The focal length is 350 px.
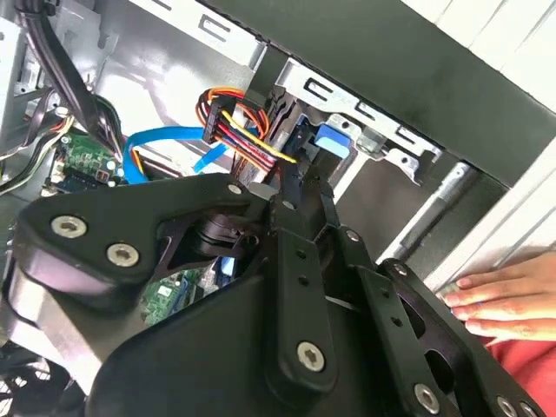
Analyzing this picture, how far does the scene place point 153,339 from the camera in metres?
0.060

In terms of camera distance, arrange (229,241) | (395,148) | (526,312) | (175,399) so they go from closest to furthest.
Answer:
(175,399) < (229,241) < (395,148) < (526,312)

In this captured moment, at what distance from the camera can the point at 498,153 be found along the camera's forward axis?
15.3cm

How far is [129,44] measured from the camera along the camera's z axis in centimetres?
28.3

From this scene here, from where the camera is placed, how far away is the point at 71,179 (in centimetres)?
30.7

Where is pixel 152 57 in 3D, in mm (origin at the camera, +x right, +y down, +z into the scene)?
(-105, -126, 289)

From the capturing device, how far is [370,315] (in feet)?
0.276

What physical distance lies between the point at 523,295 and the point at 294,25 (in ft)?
1.240

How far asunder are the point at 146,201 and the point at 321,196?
3.03 inches

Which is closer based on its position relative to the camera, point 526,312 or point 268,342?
point 268,342

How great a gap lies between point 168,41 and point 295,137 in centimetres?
18.0

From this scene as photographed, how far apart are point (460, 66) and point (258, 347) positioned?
133 millimetres

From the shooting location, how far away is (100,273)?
63 mm

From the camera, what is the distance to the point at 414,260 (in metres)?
0.179

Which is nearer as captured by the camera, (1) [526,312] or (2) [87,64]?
(2) [87,64]

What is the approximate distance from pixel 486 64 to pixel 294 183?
0.090 metres

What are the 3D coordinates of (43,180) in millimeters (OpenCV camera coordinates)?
(-223, -26, 327)

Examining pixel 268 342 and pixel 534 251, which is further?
pixel 534 251

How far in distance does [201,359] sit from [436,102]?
13.4 centimetres

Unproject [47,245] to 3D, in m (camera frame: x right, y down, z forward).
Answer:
(-0.042, 0.007, 0.062)

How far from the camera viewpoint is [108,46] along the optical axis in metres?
0.230

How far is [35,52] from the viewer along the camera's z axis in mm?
167

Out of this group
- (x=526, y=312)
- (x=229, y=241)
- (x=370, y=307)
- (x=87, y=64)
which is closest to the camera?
(x=370, y=307)
